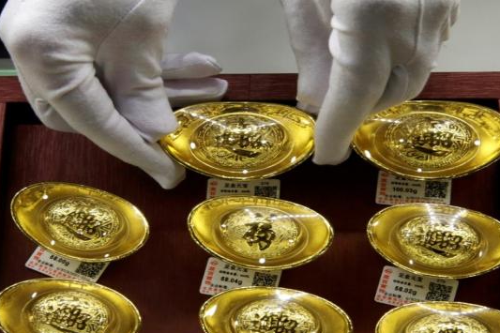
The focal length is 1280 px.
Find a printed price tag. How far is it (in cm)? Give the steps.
Pixel: (413, 288)
Edges: (378, 286), (457, 289)
Span in the image = sqrt((457 - 378)^2 + (289 - 286)^2) = 79 px
Real span: about 3.6 cm
Depth = focal length * real span / span in the image = 1280 * 3.6 / 79 = 58.3 cm
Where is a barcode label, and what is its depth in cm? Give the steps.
Pixel: (64, 266)
Edges: (27, 260), (103, 272)
Span in the image = sqrt((103 - 27)^2 + (272 - 260)^2) = 77 px
Real span: about 3.5 cm
Depth = focal length * real span / span in the image = 1280 * 3.5 / 77 = 58.2 cm
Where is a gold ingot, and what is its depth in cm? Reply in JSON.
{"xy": [433, 139], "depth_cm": 58.5}
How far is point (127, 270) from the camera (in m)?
0.596
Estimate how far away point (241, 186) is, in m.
0.597
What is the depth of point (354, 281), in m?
0.587
